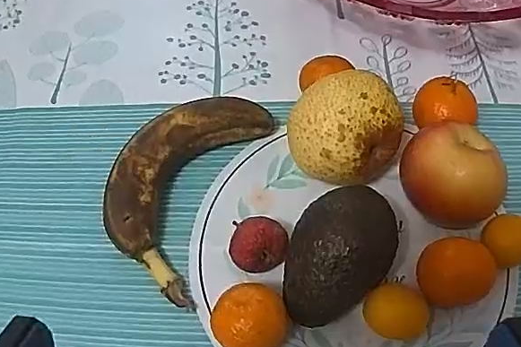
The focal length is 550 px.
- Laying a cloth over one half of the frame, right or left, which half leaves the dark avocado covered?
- right
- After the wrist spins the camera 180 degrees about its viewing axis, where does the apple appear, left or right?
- left
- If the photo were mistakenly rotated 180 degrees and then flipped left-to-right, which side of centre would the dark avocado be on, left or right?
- right
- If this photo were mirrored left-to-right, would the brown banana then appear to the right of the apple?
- yes
